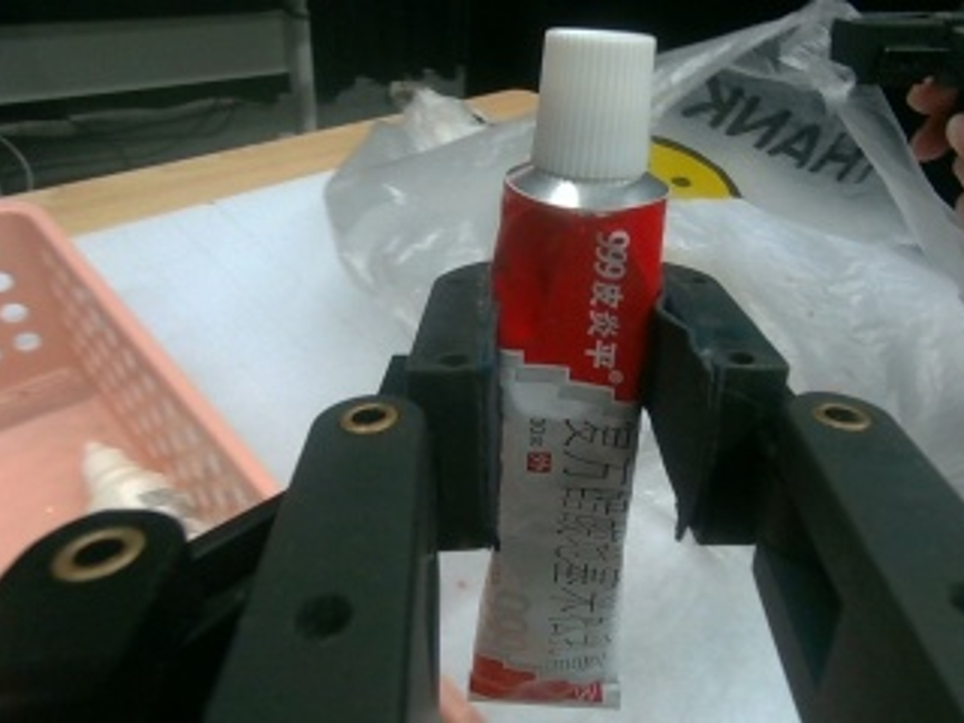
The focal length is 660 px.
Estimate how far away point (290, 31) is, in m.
1.678
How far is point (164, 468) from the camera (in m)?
0.252
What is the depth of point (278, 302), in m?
0.364
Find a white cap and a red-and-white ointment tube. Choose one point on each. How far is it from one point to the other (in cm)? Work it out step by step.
White cap: at (591, 143), depth: about 7.7 cm
Red-and-white ointment tube: at (582, 203), depth: about 7.9 cm
Gap across the image: about 0.7 cm
Depth gap = 7.9 - 7.7 = 0.2 cm
Straight-line distance = sqrt(gap across the image^2 + depth gap^2) = sqrt(0.7^2 + 0.2^2) = 0.7 cm
